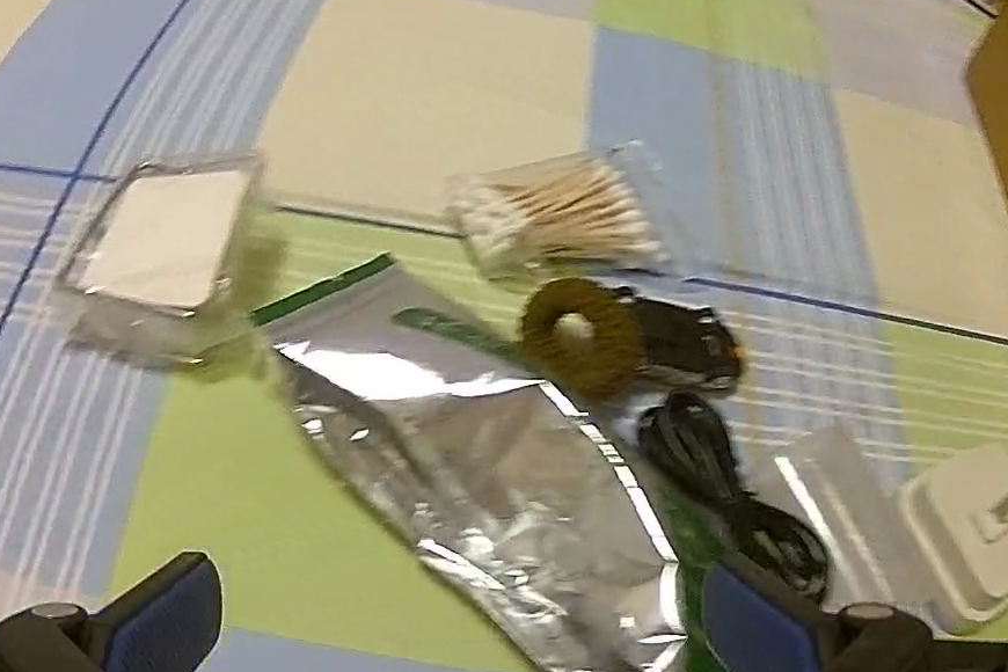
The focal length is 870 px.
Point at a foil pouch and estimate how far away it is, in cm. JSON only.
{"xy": [486, 468], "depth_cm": 26.0}
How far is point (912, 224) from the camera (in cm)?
41.0
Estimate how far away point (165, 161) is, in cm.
31.5
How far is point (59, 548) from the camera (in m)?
0.255
